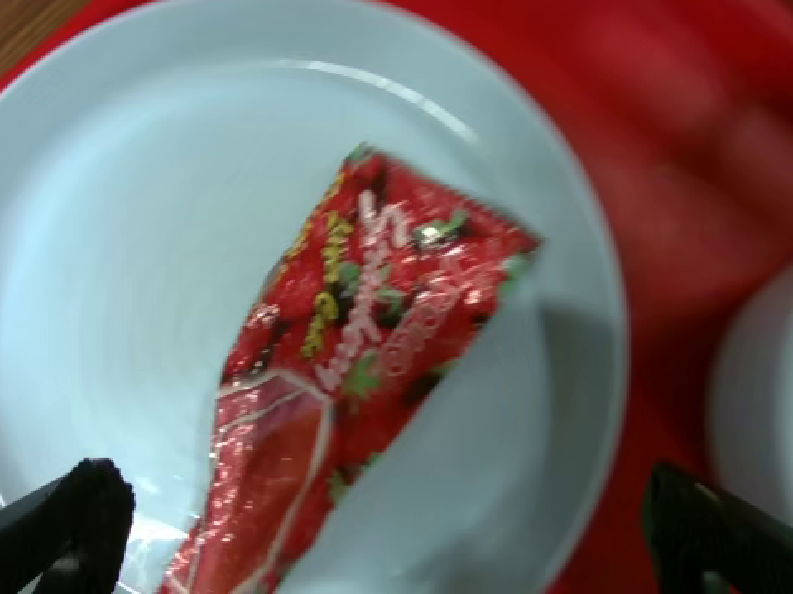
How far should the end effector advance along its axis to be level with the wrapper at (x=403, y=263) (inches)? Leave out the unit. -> 2.2
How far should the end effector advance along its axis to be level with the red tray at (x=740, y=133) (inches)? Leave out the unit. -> 3.6
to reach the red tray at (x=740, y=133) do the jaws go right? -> yep
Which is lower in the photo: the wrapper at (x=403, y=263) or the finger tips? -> the finger tips
